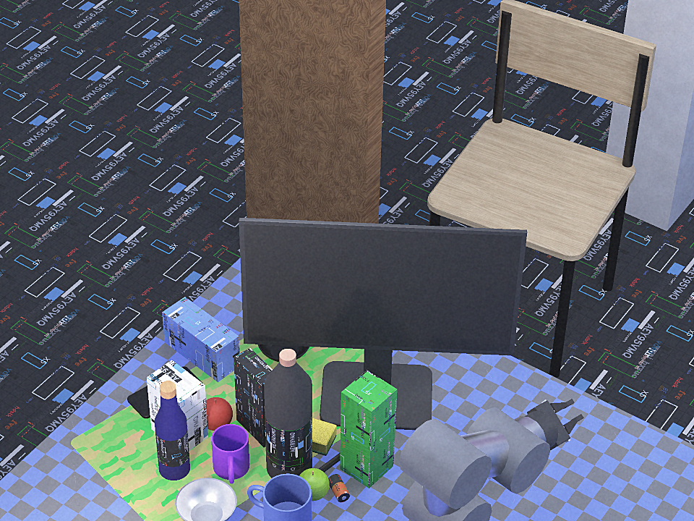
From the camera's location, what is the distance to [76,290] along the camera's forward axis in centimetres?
499.2

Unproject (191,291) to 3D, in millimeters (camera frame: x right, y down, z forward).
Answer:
(-437, 87, 4996)

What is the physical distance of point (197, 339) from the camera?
3.52 meters

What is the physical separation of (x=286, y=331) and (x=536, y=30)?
1.51 meters

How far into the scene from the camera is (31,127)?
18.085 feet

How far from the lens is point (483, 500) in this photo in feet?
10.20

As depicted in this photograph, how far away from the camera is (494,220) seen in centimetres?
454.2

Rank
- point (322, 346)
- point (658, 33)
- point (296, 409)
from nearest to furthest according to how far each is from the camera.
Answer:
point (296, 409) → point (322, 346) → point (658, 33)

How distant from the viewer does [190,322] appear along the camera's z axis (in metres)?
3.55

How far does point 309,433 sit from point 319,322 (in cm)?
22.3

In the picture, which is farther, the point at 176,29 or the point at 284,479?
the point at 176,29

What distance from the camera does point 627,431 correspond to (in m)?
3.47

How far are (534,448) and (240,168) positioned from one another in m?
2.45

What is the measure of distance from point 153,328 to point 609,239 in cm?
135.4

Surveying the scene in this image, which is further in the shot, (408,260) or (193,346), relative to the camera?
(193,346)

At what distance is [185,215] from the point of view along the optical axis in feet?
17.14

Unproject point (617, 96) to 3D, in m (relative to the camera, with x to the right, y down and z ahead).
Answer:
(0.699, -0.424, 4.586)
